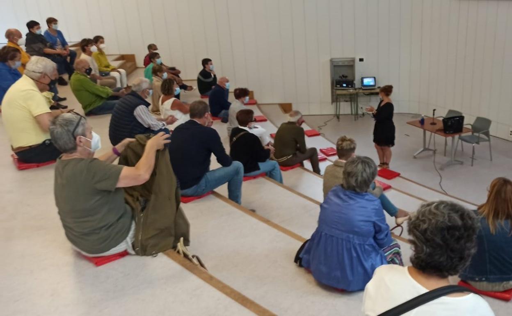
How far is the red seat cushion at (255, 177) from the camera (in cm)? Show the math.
Edges: (242, 178), (265, 175)
Real size: about 29.7 cm
Apparent size = sqrt((265 - 242)^2 + (178 - 175)^2) = 23 px
Focal length: about 460 px
Distance = focal length * real size / apparent size = 460 * 29.7 / 23 = 594.0 cm
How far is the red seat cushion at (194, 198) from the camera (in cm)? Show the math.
Edges: (180, 198), (211, 193)
Real size: about 32.2 cm
Apparent size = sqrt((211 - 180)^2 + (198 - 193)^2) = 31 px
Distance = focal length * real size / apparent size = 460 * 32.2 / 31 = 477.8 cm
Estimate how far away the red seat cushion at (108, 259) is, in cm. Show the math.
Edges: (83, 257), (128, 253)
Real size: about 33.0 cm
Apparent size = sqrt((128 - 83)^2 + (257 - 253)^2) = 45 px
Distance = focal length * real size / apparent size = 460 * 33.0 / 45 = 337.3 cm
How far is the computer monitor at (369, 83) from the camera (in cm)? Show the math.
Edges: (360, 82), (376, 82)
Real size: about 35.2 cm
Apparent size = 376 - 360 = 16 px
Distance = focal length * real size / apparent size = 460 * 35.2 / 16 = 1012.0 cm
